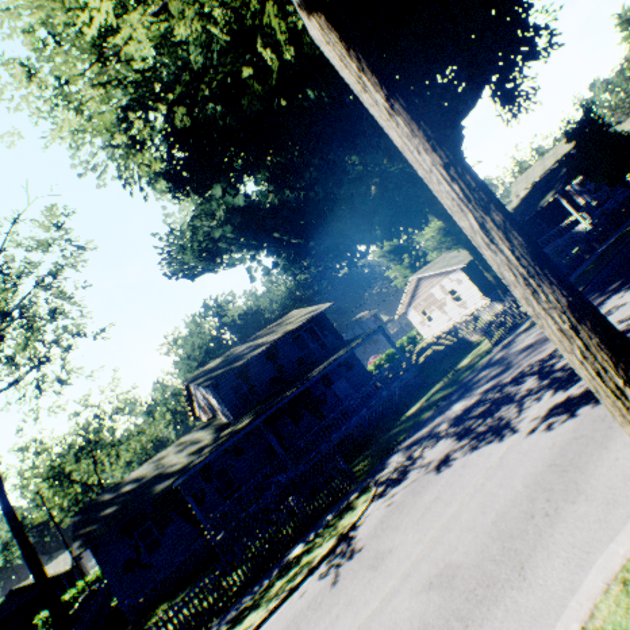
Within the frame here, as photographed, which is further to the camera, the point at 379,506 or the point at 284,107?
the point at 284,107

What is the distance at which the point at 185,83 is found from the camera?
1233 cm

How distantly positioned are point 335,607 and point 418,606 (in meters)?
2.76

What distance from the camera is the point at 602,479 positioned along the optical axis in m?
7.66

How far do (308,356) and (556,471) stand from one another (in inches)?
1147

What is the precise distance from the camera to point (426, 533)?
404 inches

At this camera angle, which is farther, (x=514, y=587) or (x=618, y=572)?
(x=514, y=587)

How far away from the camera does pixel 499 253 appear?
613 cm

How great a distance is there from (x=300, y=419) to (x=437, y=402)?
1169cm

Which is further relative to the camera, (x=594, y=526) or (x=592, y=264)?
(x=592, y=264)

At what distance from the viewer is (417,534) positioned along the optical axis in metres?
10.5

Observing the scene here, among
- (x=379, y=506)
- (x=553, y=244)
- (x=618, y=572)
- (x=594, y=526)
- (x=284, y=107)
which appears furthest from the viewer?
(x=553, y=244)

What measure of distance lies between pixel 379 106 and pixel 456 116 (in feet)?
77.4

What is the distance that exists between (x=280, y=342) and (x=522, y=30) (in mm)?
26829

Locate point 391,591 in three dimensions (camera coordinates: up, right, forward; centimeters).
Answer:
(-540, 148, 914)

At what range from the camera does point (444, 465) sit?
13150mm

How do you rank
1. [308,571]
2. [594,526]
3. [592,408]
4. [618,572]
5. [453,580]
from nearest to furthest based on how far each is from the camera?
[618,572] < [594,526] < [453,580] < [592,408] < [308,571]

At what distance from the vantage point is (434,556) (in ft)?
30.1

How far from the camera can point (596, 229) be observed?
29186mm

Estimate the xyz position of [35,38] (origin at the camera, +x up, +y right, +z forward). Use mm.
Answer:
(9976, -10066, 14357)

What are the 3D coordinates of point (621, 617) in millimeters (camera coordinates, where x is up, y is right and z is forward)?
(-3274, 3342, 5203)

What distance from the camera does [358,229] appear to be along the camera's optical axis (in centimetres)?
2426

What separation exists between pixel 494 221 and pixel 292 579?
1178cm
